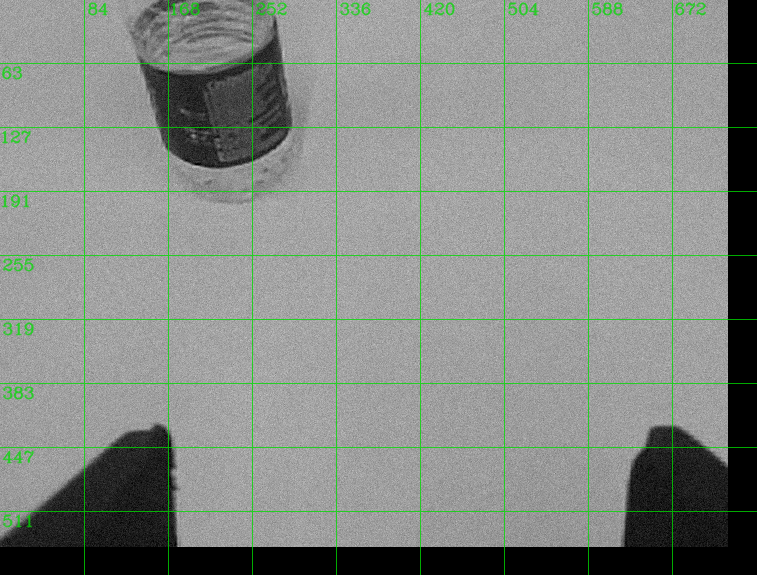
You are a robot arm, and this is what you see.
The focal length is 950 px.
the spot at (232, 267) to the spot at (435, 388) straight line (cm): 10.8
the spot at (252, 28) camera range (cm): 38.6
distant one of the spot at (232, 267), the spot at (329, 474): spot at (232, 267)
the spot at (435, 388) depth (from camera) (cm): 38.0
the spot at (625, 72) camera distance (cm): 48.7
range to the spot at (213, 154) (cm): 41.9
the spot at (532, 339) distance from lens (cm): 39.2
